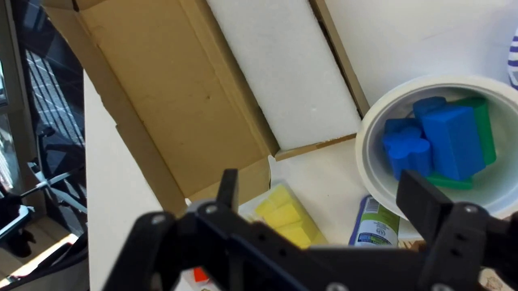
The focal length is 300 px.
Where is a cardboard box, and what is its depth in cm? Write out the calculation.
Pixel: (151, 49)
Endpoints: (114, 119), (230, 50)
Apparent size = √((230 − 114)² + (119 − 50)²) = 135 px
Actual size ≈ 15.1 cm
Distance from the camera = focal length × actual size ÷ apparent size = 300 × 15.1 ÷ 135 = 33.6 cm
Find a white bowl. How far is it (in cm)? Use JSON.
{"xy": [493, 193], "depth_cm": 28.7}
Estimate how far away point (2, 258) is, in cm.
216.7
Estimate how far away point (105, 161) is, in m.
0.633
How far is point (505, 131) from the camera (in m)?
0.279
